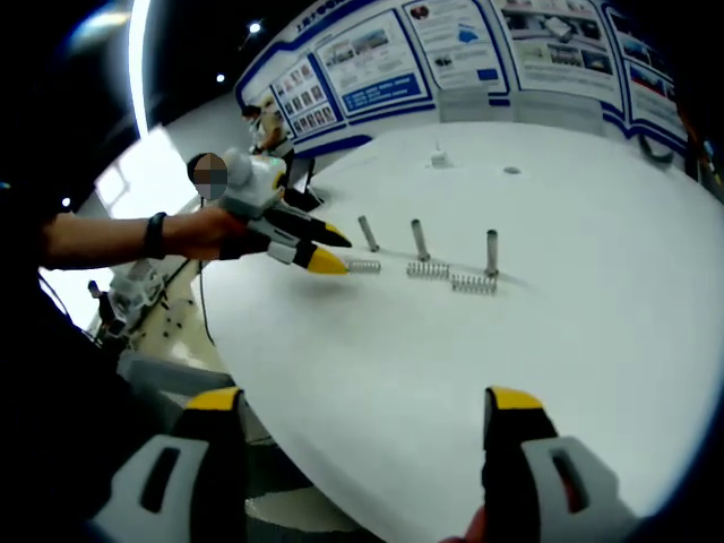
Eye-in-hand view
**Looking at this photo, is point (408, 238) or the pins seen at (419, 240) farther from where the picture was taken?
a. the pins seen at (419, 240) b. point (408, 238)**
b.

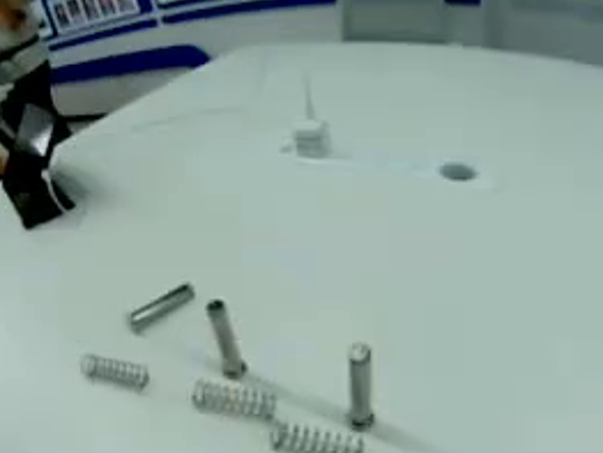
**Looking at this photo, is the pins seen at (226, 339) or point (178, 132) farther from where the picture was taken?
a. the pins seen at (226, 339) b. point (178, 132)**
b.

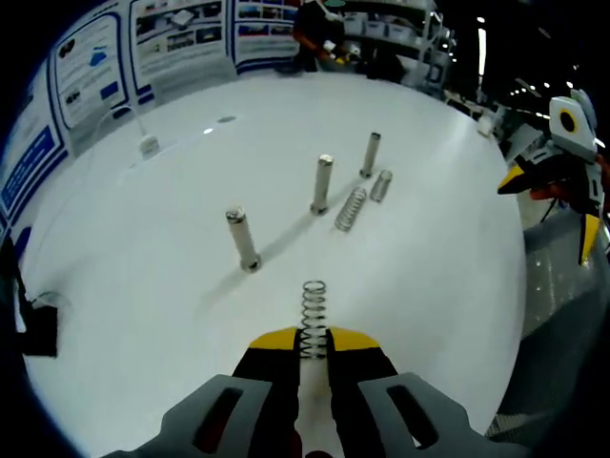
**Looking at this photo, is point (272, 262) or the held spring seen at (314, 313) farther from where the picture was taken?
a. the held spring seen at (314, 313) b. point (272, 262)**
b.

